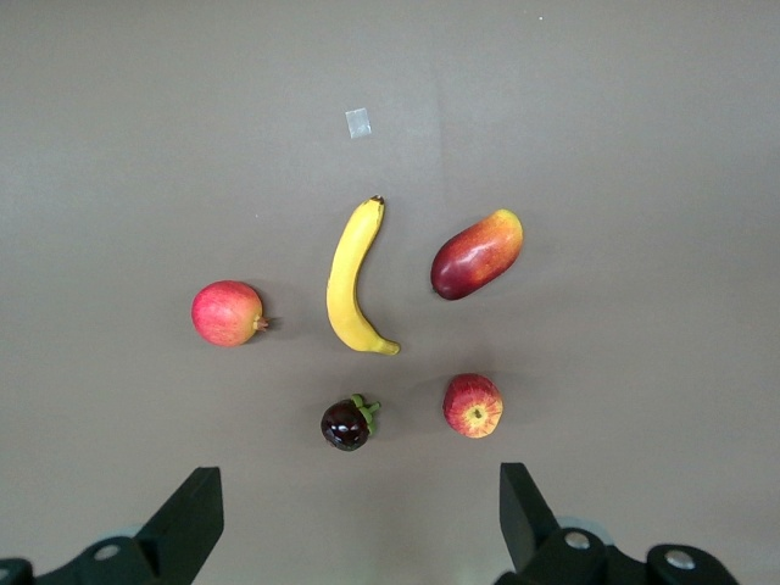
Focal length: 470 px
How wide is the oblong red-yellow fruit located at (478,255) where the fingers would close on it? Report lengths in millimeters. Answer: 61 mm
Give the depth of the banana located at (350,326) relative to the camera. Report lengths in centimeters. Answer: 55.2 cm
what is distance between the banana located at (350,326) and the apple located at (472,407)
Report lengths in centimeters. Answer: 16.8 cm
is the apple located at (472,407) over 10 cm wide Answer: no
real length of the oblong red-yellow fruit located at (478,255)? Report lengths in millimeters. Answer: 117 mm
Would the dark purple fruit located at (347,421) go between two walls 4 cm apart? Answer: no
